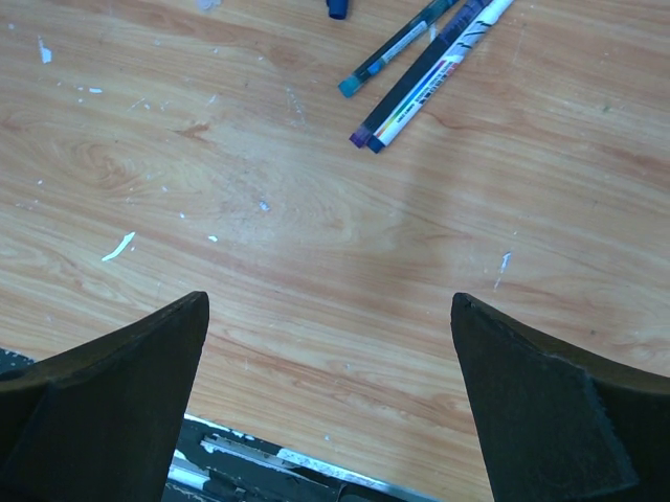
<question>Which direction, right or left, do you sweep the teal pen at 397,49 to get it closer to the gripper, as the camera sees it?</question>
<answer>left</answer>
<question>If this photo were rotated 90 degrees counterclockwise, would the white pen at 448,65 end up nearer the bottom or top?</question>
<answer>top</answer>
